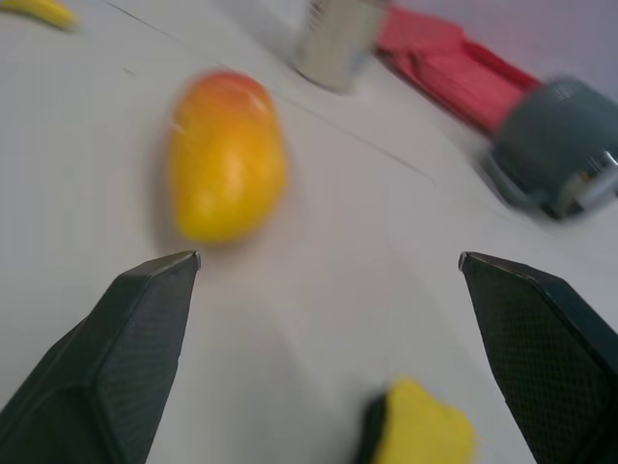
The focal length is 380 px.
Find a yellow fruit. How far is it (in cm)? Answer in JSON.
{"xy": [228, 159], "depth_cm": 16.5}
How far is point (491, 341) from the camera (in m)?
0.087
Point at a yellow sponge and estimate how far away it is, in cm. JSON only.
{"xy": [426, 430], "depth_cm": 13.3}
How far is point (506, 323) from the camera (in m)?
0.080
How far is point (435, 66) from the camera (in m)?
0.438
